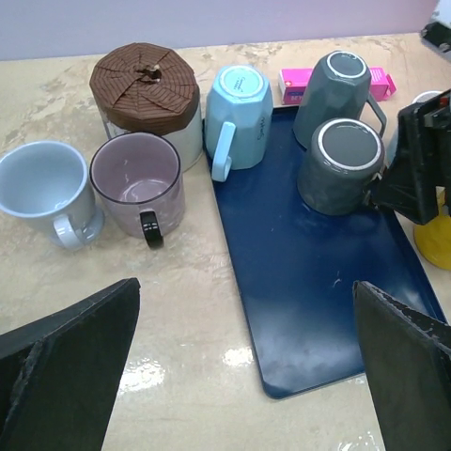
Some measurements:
Question: When shrinking the frame from the left edge only, which survives the crop longest, the dark grey ceramic mug at pixel [344, 159] or the light blue mug at pixel [239, 98]?
Answer: the dark grey ceramic mug

Question: If a tag for the gripper must sit beside it facing the dark grey ceramic mug at pixel [344, 159], should it go on the gripper's left or right side?
Answer: right

